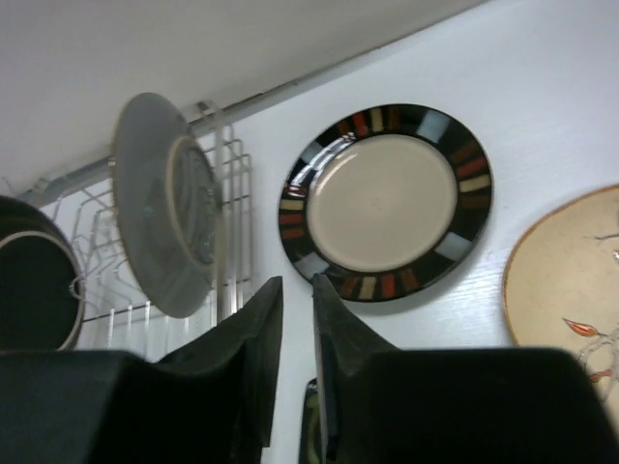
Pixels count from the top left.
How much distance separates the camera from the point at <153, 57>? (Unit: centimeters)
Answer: Approx. 50.9 centimeters
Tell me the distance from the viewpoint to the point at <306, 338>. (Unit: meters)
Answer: Approx. 0.391 meters
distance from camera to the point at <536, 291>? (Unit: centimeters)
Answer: Approx. 31.2 centimeters
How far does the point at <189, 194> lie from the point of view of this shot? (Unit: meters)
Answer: Approx. 0.370 meters
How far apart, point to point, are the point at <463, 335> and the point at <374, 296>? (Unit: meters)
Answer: Approx. 0.084 meters
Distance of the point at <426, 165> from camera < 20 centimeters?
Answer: No
